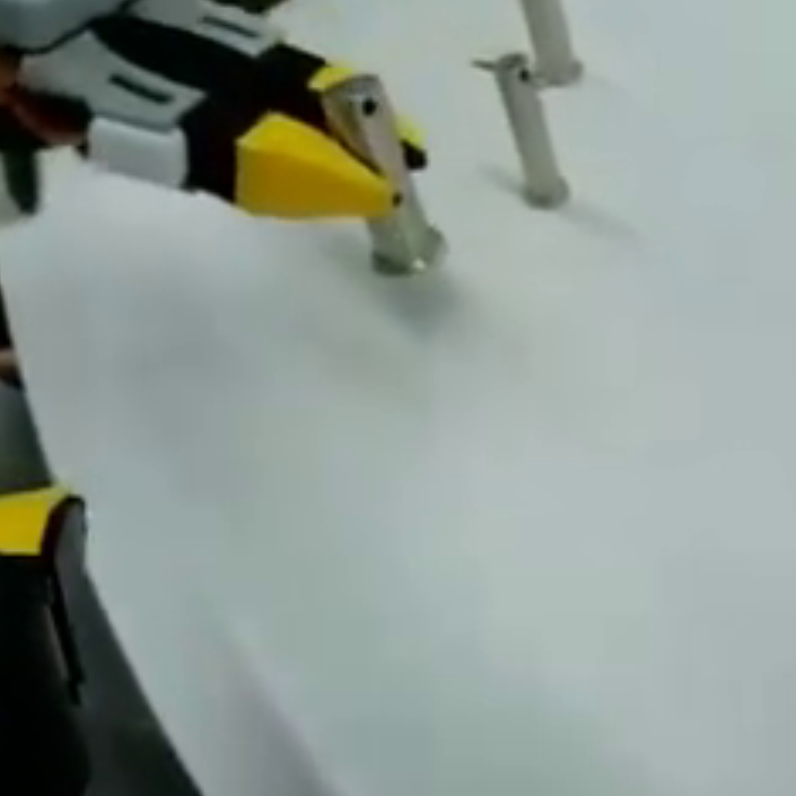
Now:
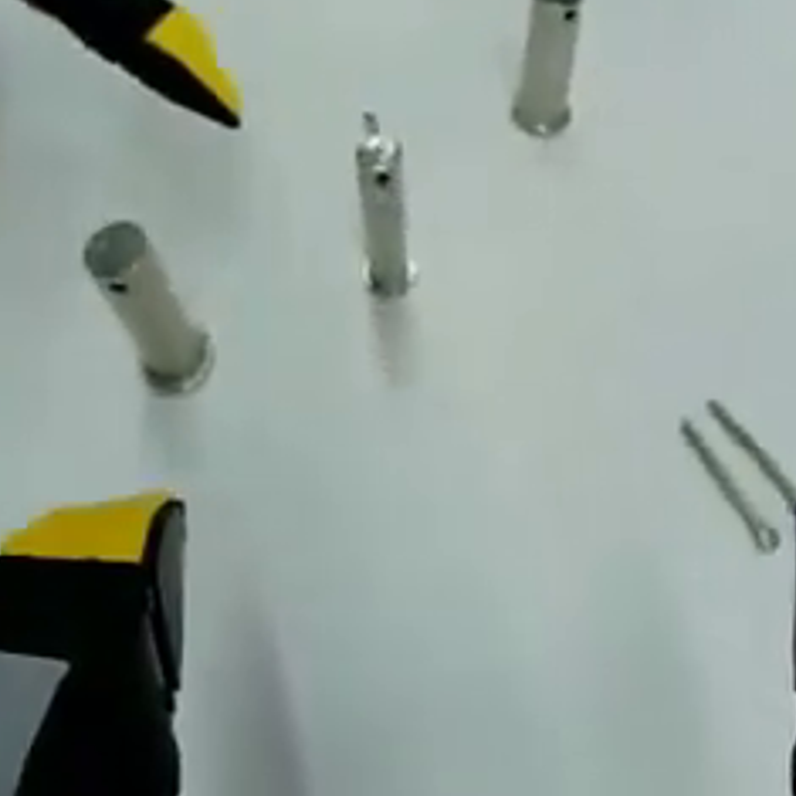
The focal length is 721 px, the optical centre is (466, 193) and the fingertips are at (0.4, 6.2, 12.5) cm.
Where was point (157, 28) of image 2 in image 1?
[316, 78]
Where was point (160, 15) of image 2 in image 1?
[315, 69]
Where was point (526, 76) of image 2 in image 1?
[535, 39]
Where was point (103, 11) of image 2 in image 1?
[259, 77]
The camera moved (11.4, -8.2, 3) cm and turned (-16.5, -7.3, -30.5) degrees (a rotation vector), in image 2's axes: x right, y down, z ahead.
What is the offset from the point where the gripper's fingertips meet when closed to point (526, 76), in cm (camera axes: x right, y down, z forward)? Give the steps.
In image 1: (535, 39)
Lens distortion: small
Corrected for the turn = (535, 39) rotated by (16.5, 7.3, 30.5) degrees = (775, -104)
Parallax in x = 775 - 526 = 249 px
Pixels from centre = 775 - 466 = 309 px
Depth = (focal length * move right - pixels from centre * move ahead) / parallax = (721 * 11.4 - 309 * 3) / 249 = (8219.4 - 927) / 249 = 7292.4 / 249 = 29.3 cm
Right of the camera = (x - centre x) * depth / focal length = (526 - 466) * 29.3 / 721 = 2.4 cm
Down from the camera = (y - centre y) * depth / focal length = (76 - 193) * 29.3 / 721 = -4.8 cm
From the fingertips = (right, down, depth) - fingertips = (2.4, -4.8, 29.3) - (0.4, 6.2, 12.5) = (2.0, -11.0, 16.8) cm
Between the fingers? no
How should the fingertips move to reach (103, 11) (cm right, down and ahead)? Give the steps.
In image 1: (259, 77)
Lens distortion: too large to triangulate
Depth ~ 22.8 cm
Right of the camera ~ -12.9 cm
Down from the camera ~ -6.5 cm
From the fingertips = (right, down, depth) - fingertips = (-12.9, -6.5, 22.8) - (0.4, 6.2, 12.5) = (-13.3, -12.7, 10.3) cm
Between the fingers? no
